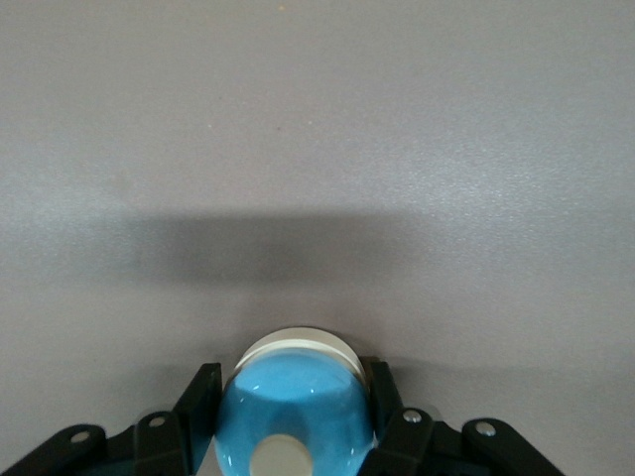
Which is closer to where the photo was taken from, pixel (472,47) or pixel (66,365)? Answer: Pixel (472,47).
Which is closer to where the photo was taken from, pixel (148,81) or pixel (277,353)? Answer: Pixel (277,353).
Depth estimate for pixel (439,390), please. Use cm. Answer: Approx. 15.2cm.
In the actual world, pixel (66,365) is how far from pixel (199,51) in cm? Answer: Approx. 14.8cm.
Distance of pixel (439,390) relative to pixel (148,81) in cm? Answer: Approx. 17.4cm.
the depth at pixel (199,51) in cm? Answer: Approx. 15.7cm.
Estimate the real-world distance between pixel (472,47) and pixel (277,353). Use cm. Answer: Approx. 13.5cm.
